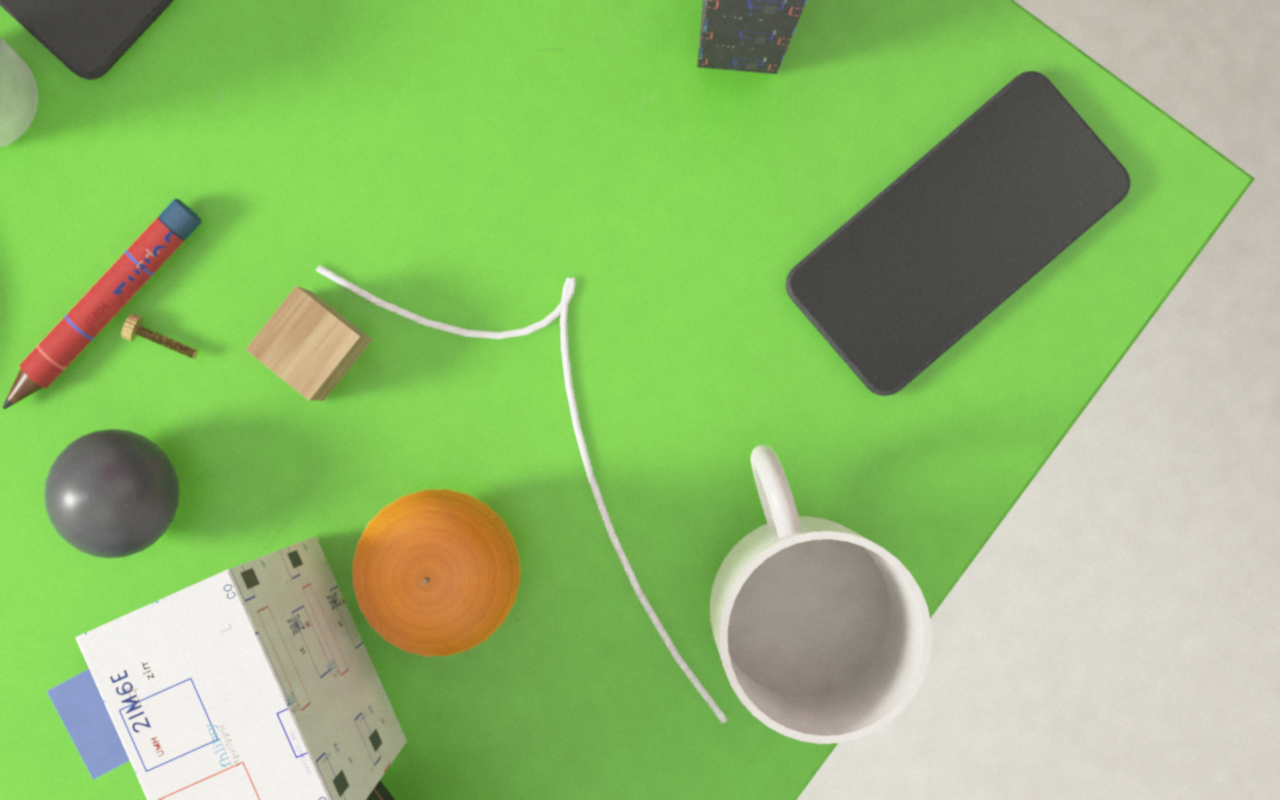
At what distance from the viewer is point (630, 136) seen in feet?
2.559

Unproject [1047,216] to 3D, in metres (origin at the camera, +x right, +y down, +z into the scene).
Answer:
(0.184, -0.083, 0.771)

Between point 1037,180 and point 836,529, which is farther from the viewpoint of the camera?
point 1037,180

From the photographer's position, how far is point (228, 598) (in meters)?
0.613

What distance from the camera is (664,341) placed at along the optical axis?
779mm

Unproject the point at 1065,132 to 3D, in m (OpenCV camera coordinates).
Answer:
(0.192, -0.121, 0.772)

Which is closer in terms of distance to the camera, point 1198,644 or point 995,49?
point 995,49

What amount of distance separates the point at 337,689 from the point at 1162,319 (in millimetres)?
1052

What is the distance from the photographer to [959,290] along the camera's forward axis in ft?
2.530

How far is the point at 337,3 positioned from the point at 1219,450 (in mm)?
1031

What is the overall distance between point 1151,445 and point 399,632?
99.4cm

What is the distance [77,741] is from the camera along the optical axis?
2.412ft

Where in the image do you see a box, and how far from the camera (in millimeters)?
[248, 687], 613 millimeters

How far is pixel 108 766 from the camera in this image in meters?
0.735

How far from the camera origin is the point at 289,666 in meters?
0.636

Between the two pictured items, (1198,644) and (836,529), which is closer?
(836,529)

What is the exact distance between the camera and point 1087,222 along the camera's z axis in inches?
30.37

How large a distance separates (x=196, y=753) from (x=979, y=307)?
388 mm
